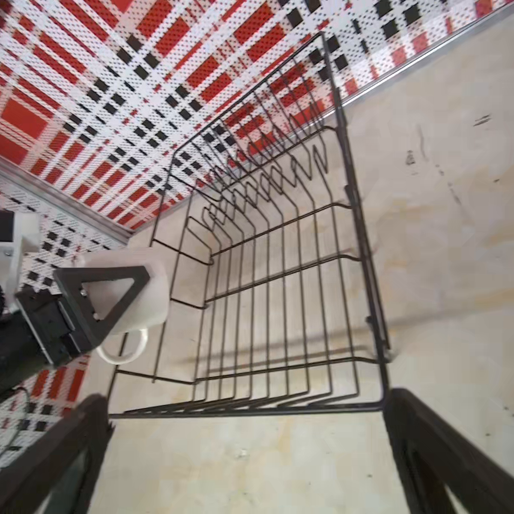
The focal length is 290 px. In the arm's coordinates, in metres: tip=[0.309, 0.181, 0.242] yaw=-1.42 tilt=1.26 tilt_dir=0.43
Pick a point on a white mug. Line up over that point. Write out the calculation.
White mug: pixel (156, 302)
Going straight down, the gripper lands at: (431, 466)
Error right in the image ~ -0.179 m
Error up in the image ~ 0.135 m
Image right, in the arm's axes = (cos(yaw), sin(yaw)) = (cos(-1.42), sin(-1.42)) = (0.150, -0.989)
Image up, in the arm's axes = (-sin(yaw), cos(yaw)) = (0.989, 0.150)
Move = error right * image right + error up * image up = -0.179 * (0.150, -0.989) + 0.135 * (0.989, 0.150) = (0.107, 0.197) m
New position = tip + move = (0.309, 0.181) + (0.107, 0.197) = (0.416, 0.378) m
Distance to move = sqrt(0.107**2 + 0.197**2) = 0.224 m
Lined up to begin with (within 0.02 m)? 0.224 >= 0.02, so no
